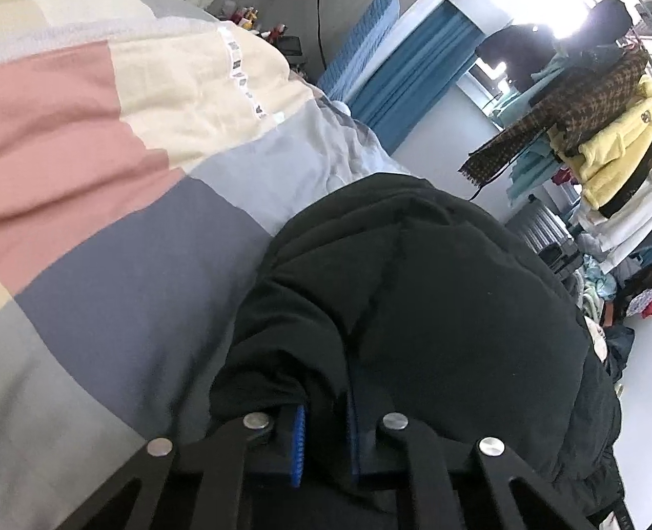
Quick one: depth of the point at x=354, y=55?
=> Looking through the camera, the point at x=354, y=55 is about 0.665 metres away.
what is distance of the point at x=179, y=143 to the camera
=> The z-distance from the camera to the point at x=179, y=143 is 0.259 metres.
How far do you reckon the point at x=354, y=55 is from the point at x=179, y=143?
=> Between the point at x=354, y=55 and the point at x=179, y=143, the distance is 0.617 metres.
